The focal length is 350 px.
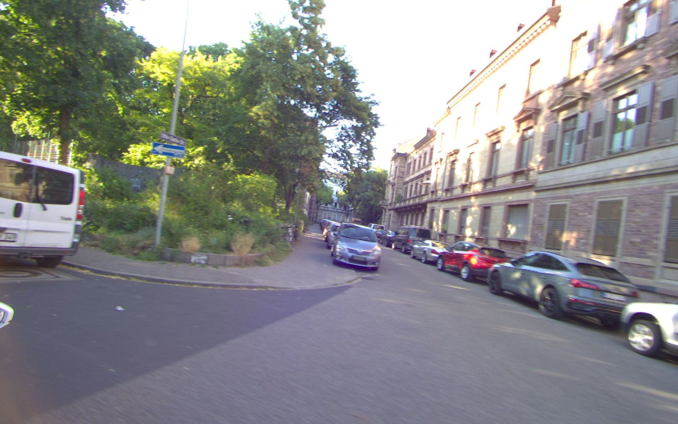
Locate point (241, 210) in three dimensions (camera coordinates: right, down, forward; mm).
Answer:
(-3721, -411, 13022)

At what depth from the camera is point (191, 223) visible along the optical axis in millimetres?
9999

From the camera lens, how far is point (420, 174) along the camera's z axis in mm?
42410

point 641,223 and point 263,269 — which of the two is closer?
point 263,269

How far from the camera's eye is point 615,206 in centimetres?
1301

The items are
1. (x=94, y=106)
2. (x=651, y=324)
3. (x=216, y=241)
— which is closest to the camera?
(x=651, y=324)

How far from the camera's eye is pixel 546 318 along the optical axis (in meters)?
8.45

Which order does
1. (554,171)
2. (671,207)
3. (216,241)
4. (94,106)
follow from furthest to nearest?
(554,171), (94,106), (671,207), (216,241)

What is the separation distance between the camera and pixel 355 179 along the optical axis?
2455cm

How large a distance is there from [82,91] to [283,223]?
9.52 m

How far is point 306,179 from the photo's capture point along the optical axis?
1716cm

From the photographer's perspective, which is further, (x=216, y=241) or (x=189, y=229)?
(x=189, y=229)

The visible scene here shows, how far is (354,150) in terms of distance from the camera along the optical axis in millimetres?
21724

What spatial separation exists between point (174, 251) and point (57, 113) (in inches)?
344

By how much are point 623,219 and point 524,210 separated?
637cm

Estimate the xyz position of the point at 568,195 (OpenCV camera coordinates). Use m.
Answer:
(10.18, -1.11, 15.55)

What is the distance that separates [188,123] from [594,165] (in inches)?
1244

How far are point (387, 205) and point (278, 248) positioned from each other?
45124 millimetres

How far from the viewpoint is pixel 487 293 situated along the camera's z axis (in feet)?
37.3

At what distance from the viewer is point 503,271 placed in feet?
37.2

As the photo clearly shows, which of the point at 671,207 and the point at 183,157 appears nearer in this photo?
the point at 183,157

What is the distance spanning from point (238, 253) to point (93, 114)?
8405 millimetres

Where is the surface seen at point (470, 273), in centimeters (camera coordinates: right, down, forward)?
(516, 198, 1385)
